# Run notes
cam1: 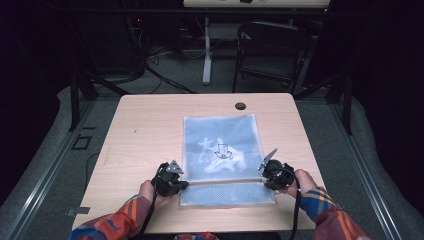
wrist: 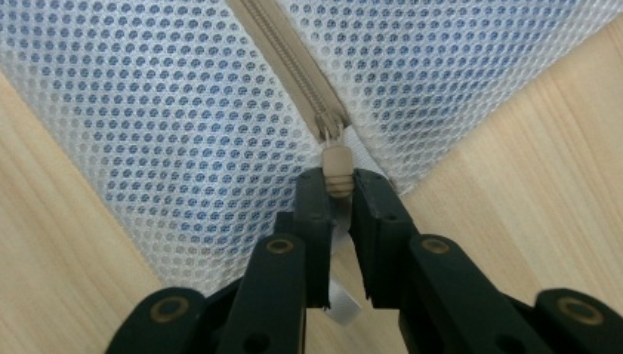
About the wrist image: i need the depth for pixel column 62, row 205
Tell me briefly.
Looks like 11.8 centimetres.
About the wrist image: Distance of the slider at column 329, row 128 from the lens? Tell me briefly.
10.1 centimetres.
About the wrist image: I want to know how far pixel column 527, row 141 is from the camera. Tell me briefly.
Roughly 13.1 centimetres.
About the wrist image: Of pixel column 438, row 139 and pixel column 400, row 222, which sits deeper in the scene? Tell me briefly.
That's pixel column 438, row 139.
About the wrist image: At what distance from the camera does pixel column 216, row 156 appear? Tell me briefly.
Its depth is about 9.7 centimetres.
